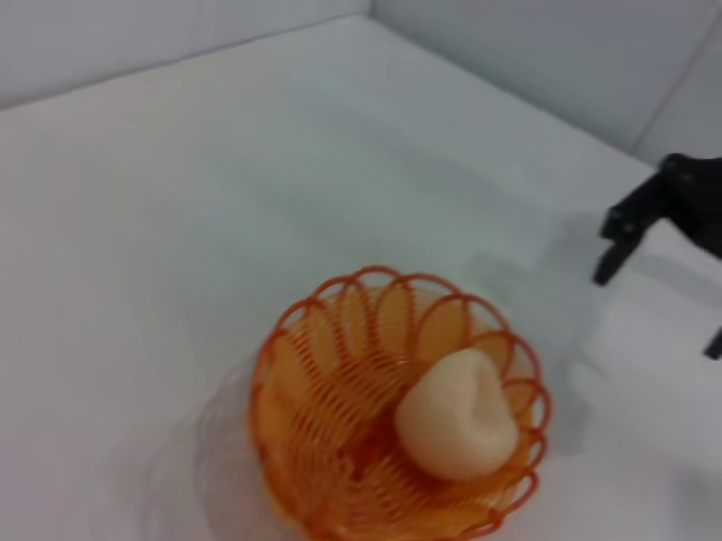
distant one of the point at 684,457, the point at 571,260 - the point at 571,260
more distant of the point at 352,491 / the point at 351,154 - the point at 351,154
the point at 510,337 depth - 40.2 cm
the point at 562,409 → the point at 684,457 length - 8.4 cm
